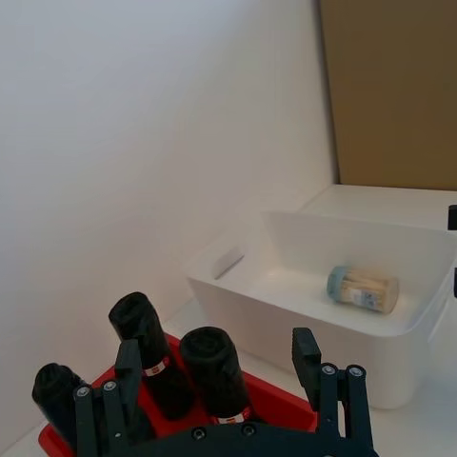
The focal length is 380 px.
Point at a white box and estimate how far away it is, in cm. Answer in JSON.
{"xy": [259, 280], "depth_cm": 62.3}
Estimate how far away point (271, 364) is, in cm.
46.5
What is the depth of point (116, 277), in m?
0.539
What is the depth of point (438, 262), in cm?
44.9
